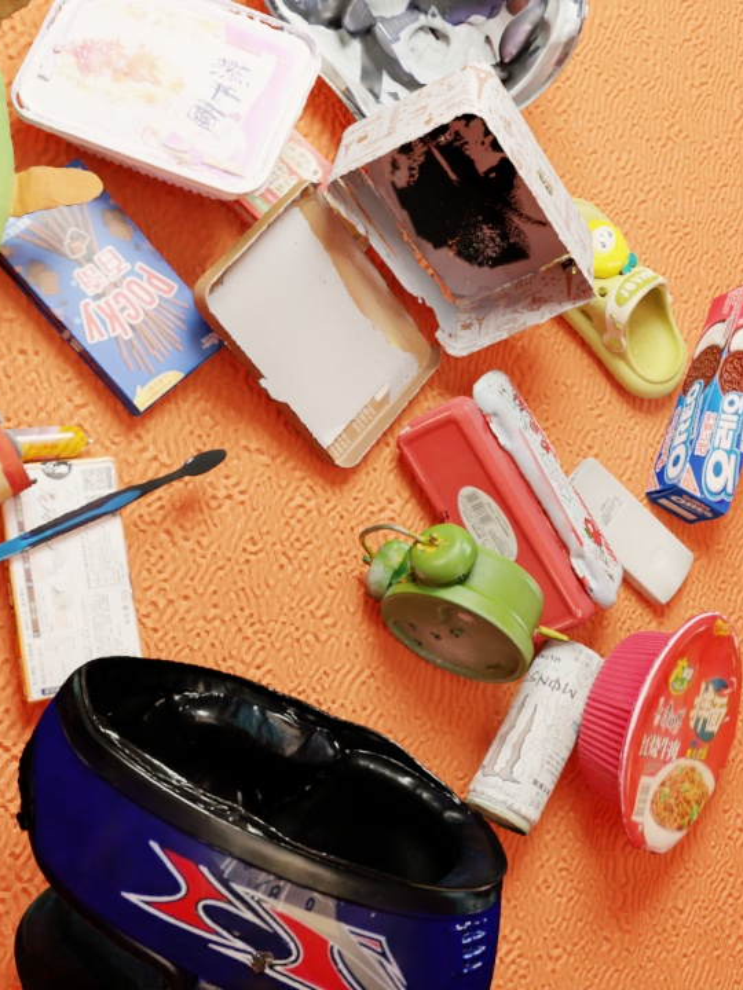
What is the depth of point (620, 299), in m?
1.003
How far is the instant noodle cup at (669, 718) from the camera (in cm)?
99.3
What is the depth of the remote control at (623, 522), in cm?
105.6
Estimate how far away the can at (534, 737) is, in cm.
97.3
